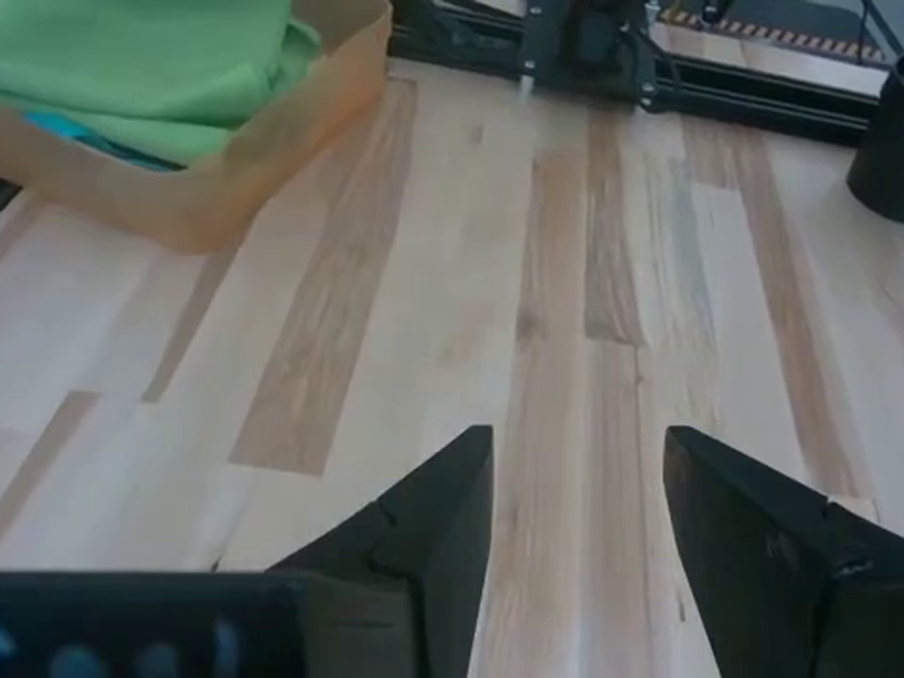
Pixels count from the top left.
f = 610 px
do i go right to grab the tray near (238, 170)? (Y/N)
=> N.
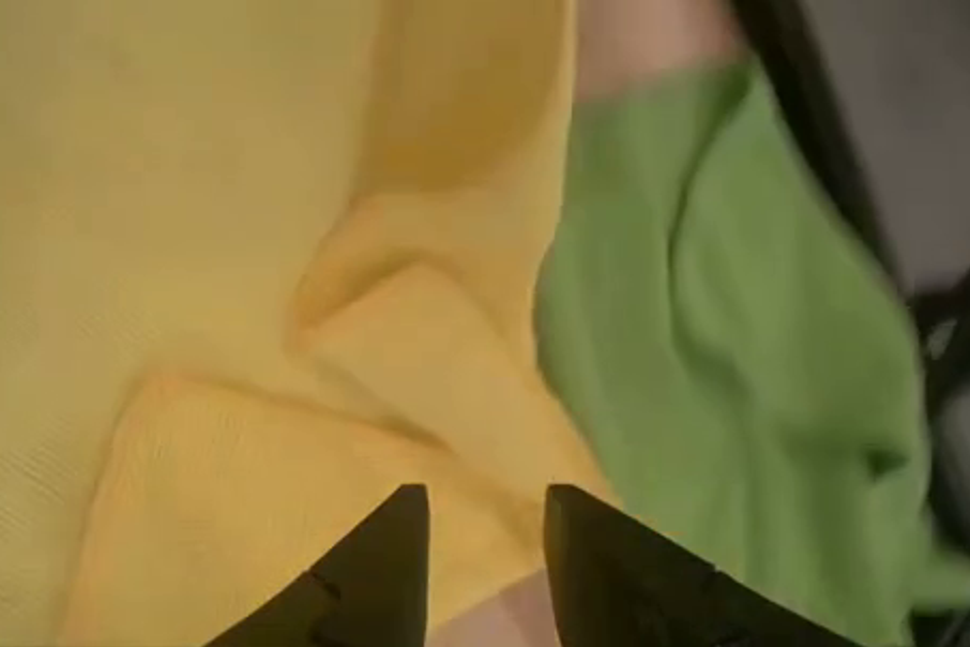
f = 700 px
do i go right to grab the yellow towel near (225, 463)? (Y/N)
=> N.
